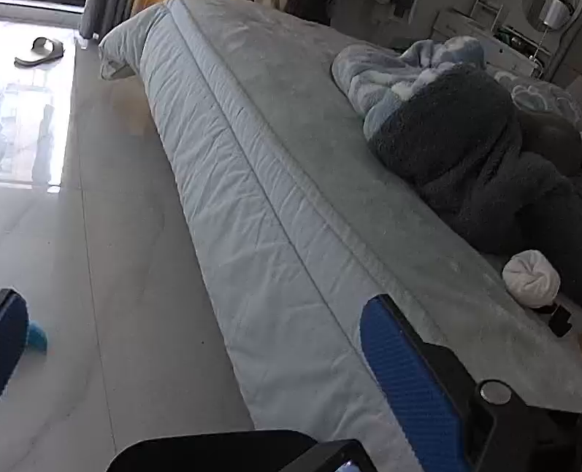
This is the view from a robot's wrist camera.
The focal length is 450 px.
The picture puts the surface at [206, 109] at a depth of 72.1 centimeters.
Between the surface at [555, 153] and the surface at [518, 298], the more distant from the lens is the surface at [555, 153].
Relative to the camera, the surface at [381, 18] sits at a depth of 212.3 centimeters.
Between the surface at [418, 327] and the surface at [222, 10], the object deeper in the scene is the surface at [222, 10].
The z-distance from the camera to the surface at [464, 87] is 48.2 centimeters.
